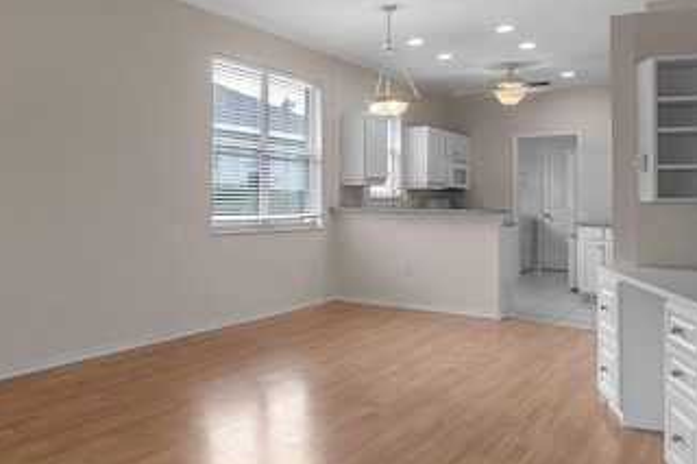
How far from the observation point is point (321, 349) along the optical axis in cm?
531

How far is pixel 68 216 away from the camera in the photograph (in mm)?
4361

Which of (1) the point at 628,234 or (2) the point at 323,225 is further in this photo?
(2) the point at 323,225

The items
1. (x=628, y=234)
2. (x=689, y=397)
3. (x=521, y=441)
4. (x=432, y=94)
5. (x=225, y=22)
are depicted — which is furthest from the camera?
(x=432, y=94)

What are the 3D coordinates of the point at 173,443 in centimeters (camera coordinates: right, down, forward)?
(-88, 104, 316)

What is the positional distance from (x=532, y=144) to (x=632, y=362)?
26.8 ft

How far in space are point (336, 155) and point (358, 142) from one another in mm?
301

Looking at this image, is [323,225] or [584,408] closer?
[584,408]

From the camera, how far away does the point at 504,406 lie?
162 inches

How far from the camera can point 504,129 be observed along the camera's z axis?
11.1 meters

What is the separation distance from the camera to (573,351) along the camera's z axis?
222 inches

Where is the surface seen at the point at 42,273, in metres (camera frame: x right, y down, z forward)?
(-2.13, 0.30, 4.18)

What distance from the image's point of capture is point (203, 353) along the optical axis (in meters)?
4.96

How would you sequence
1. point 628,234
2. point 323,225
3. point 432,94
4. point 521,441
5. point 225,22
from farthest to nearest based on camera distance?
point 432,94 → point 323,225 → point 225,22 → point 628,234 → point 521,441

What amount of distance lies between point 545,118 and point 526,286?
9.37ft

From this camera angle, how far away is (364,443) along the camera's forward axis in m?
3.35

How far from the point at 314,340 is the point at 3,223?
2761 millimetres

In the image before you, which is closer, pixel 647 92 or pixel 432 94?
pixel 647 92

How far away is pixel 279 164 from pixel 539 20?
9.61 ft

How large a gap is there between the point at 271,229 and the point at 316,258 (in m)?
0.97

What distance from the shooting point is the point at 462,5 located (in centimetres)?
603

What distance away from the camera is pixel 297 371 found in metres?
4.62

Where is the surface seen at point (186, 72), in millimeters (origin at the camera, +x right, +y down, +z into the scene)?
(-1436, -1402, 5419)
